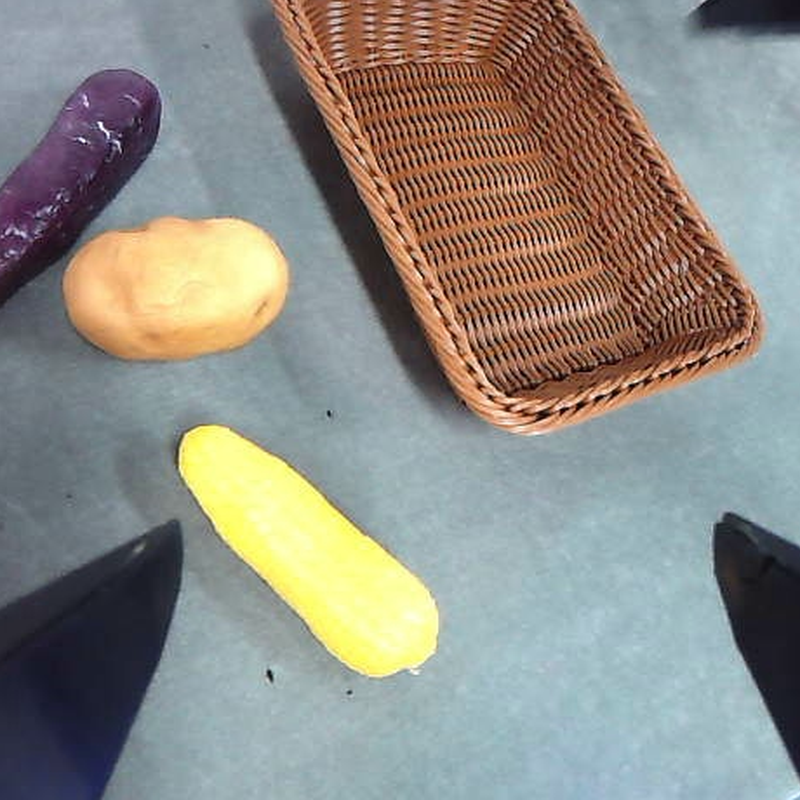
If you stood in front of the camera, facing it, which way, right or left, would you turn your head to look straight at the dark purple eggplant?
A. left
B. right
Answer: B.
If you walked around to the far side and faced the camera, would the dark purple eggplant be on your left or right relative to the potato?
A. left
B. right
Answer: B.
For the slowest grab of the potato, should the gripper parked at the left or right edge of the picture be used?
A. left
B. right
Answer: B.
